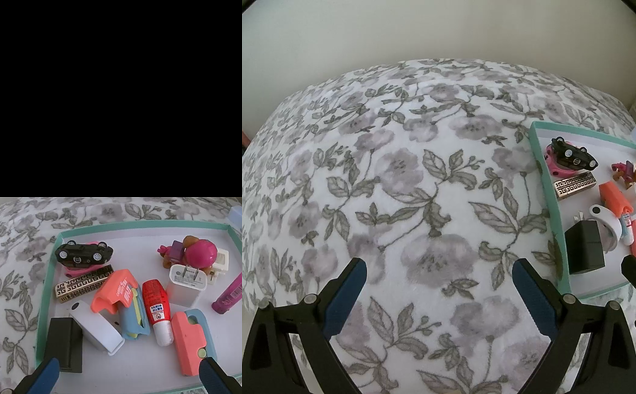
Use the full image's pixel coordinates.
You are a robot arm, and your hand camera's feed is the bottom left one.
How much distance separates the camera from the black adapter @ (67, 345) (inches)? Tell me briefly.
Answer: Measured from the camera, the black adapter @ (67, 345) is 5.6 in away.
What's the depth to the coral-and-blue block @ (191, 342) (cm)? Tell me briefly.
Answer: The coral-and-blue block @ (191, 342) sits 15.1 cm from the camera.
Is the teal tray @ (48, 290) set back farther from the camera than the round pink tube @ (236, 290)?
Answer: Yes.
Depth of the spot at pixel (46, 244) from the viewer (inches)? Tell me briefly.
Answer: From the lens, the spot at pixel (46, 244) is about 10.9 in away.
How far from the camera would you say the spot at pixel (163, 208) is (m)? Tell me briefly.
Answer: The spot at pixel (163, 208) is at a depth of 0.293 m.
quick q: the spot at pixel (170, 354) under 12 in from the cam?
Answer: Yes.
